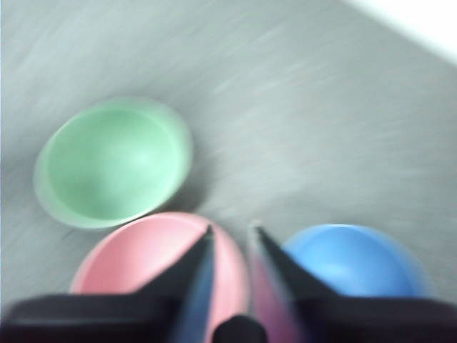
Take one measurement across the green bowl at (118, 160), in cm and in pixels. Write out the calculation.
Real size ~ 20.1 cm
Opposite edges: (38, 200), (185, 126)
Size in the image = sqrt((185 - 38)**2 + (200 - 126)**2) = 165 px
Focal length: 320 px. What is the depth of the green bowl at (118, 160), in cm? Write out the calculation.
Depth = focal length * real size / size in the image = 320 * 20.1 / 165 = 39.0 cm
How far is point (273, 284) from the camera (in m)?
0.09
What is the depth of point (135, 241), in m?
0.32
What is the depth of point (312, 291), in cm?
8.1
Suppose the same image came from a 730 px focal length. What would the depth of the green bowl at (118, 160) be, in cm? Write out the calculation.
Depth = focal length * real size / size in the image = 730 * 20.1 / 165 = 88.9 cm
